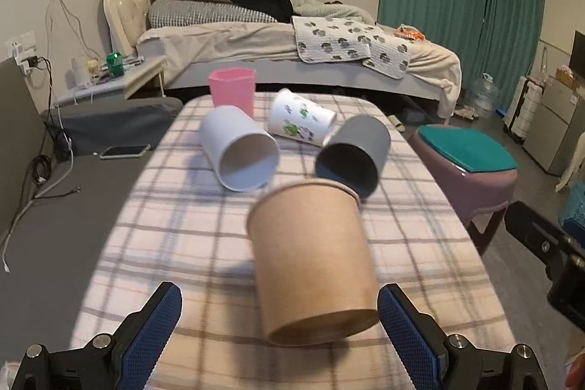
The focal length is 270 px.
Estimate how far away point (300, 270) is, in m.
0.139
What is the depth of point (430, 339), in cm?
6.8
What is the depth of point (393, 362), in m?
0.163
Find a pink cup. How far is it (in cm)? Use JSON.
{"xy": [231, 86], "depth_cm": 32.3}
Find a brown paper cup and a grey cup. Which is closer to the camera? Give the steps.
Brown paper cup: pixel (316, 283), depth: about 13.3 cm
Grey cup: pixel (367, 135), depth: about 26.6 cm
Depths: 13.3 < 26.6
Closer: brown paper cup
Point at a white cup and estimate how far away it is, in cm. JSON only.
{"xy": [241, 151], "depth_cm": 30.8}
